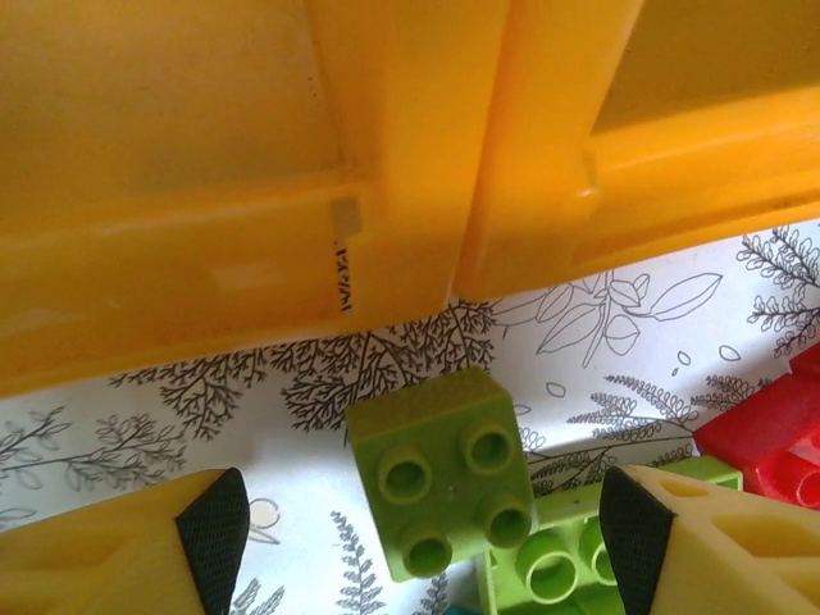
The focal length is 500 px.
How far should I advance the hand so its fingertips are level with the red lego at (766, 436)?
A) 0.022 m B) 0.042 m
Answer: A
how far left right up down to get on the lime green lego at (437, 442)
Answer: 0.002 m to the right, 0.009 m up.
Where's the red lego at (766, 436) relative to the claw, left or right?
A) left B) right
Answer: B
